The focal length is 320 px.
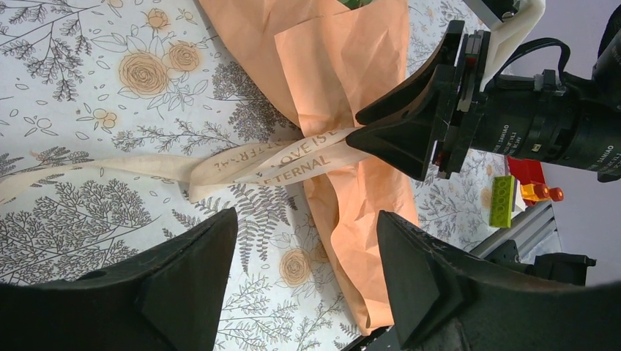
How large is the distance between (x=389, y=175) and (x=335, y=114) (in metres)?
0.095

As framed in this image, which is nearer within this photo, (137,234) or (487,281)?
(487,281)

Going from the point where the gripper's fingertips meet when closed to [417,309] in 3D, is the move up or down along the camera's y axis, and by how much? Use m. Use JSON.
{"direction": "down", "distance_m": 0.021}

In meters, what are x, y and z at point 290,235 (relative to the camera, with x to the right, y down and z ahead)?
(-0.023, 0.061, 0.340)

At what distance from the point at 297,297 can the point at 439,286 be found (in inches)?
11.05

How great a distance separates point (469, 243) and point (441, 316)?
0.505 m

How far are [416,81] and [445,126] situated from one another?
0.057m

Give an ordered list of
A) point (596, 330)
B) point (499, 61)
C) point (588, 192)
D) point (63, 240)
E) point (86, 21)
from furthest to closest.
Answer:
1. point (588, 192)
2. point (86, 21)
3. point (63, 240)
4. point (499, 61)
5. point (596, 330)

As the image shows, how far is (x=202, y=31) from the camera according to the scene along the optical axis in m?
0.309

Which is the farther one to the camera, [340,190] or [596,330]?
[340,190]

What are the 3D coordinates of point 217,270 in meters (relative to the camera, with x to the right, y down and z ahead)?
(-0.035, 0.034, 0.117)

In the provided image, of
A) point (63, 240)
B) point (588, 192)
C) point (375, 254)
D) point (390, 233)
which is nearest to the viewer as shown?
point (390, 233)

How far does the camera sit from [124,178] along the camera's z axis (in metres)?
0.260

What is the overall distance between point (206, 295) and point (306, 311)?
0.259 metres

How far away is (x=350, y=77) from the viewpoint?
0.346 m

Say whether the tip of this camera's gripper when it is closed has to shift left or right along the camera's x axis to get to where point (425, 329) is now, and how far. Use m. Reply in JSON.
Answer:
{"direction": "right", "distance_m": 0.034}

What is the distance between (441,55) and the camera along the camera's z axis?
230 millimetres

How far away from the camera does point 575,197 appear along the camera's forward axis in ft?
2.198

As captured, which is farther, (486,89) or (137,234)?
(137,234)

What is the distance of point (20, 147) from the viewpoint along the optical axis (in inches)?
8.92

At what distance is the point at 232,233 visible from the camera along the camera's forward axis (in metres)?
0.140

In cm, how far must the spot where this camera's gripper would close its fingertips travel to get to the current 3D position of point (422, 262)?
6.8

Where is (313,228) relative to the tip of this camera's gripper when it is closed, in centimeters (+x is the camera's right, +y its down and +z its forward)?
(0.3, 3.7, 20.7)

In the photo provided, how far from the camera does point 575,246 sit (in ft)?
2.286

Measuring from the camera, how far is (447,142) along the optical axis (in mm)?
238

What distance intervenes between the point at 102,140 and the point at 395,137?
0.240 meters

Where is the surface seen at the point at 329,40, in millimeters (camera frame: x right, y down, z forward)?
(18, -139, 315)
